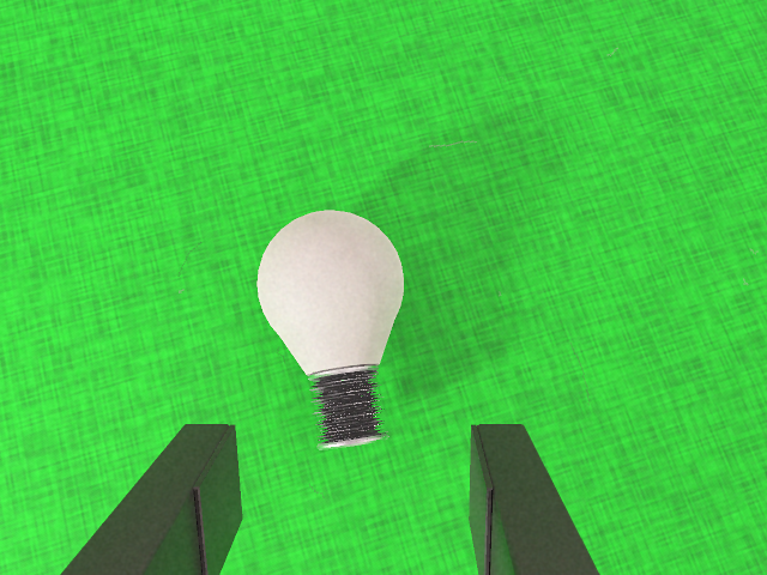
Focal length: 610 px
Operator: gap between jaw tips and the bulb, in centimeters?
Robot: Approx. 8.0 centimetres.
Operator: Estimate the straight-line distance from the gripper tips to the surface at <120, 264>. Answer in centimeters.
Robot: Approx. 16.7 centimetres.
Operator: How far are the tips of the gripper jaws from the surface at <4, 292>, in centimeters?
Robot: Approx. 19.3 centimetres.
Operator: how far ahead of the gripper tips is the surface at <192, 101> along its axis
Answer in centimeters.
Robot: Approx. 16.3 centimetres.
